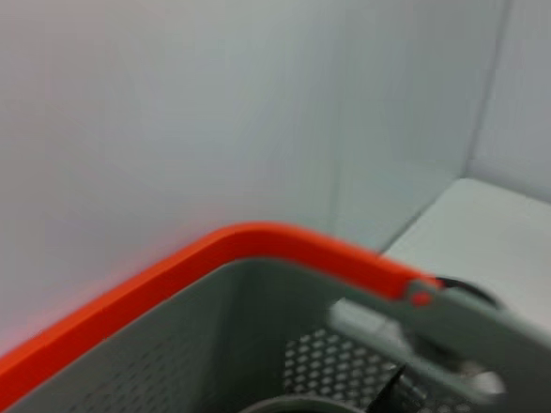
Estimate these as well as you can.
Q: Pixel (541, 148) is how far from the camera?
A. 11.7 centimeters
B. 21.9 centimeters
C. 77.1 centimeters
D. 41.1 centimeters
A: C
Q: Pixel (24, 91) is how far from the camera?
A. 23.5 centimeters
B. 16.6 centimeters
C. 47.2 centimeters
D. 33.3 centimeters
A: A
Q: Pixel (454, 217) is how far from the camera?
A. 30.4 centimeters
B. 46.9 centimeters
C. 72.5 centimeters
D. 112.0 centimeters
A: C
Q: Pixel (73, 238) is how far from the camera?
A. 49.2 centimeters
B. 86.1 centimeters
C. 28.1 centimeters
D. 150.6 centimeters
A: C
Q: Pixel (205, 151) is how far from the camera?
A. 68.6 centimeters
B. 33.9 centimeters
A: B
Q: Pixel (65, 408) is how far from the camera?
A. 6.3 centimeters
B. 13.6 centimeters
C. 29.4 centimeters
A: C
